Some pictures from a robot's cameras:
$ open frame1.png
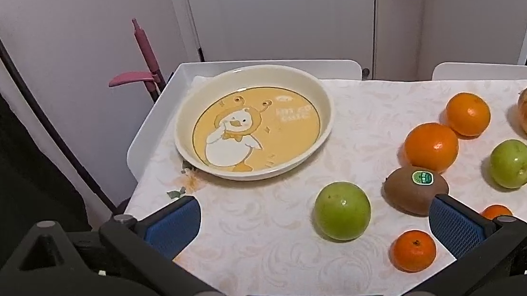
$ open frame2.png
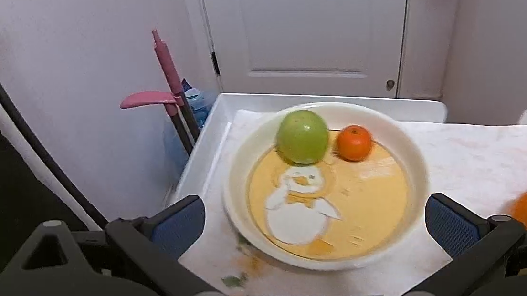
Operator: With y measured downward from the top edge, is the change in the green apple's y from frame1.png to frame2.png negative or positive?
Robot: negative
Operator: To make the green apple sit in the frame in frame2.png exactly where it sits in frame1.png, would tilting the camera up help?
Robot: yes
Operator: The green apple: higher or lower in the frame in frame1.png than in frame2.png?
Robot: lower
